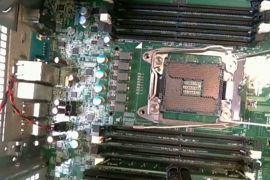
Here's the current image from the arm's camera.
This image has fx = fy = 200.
Determine whether the CPU socket at (192,87) is narrower than 0.9in. (Y/N)

N

Can you tell how far the ram at (135,168) is from the camera? No need to be exact.

roughly 7in

